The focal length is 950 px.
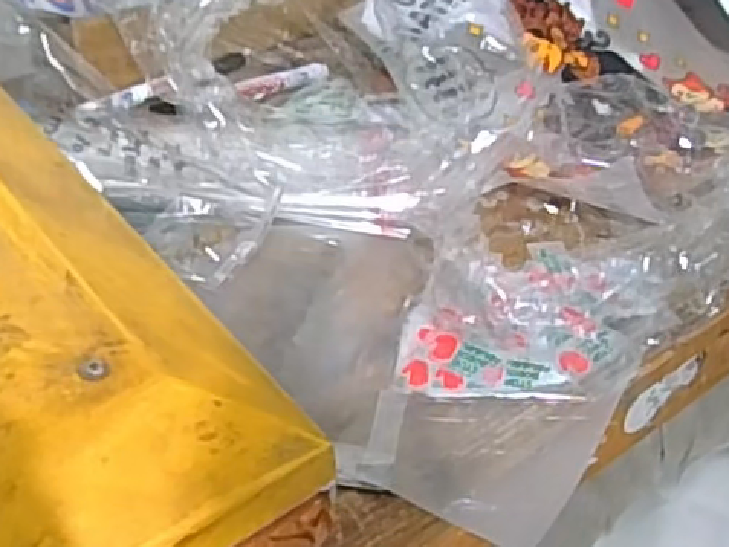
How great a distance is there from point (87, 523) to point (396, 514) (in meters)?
0.22

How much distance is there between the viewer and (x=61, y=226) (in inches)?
14.87

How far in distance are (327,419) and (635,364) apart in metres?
0.18

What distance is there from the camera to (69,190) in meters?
0.41

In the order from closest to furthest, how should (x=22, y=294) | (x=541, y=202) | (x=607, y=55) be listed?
(x=22, y=294) → (x=541, y=202) → (x=607, y=55)

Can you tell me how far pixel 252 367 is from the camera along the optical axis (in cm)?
34.8

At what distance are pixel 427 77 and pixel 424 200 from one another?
13.8 centimetres

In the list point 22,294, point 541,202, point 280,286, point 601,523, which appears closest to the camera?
point 22,294

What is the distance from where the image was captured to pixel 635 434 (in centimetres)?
64.0

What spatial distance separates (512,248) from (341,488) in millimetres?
217

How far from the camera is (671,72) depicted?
790 millimetres

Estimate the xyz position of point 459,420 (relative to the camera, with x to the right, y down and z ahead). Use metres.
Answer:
(0.054, 0.083, 0.532)

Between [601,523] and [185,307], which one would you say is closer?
[185,307]

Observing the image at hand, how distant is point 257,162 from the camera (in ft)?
1.93

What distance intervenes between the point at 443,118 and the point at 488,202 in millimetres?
79

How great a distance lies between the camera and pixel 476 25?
0.76 meters

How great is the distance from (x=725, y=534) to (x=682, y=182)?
863 mm

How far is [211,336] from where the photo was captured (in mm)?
356

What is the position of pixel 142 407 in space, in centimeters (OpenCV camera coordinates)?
(-6.9, 4.2, 31.0)

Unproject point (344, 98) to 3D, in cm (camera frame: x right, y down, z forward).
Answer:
(-1.3, -13.7, 75.6)

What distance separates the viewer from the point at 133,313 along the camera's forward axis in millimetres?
345

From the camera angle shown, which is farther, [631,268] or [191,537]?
[631,268]

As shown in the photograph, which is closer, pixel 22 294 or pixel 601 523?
pixel 22 294
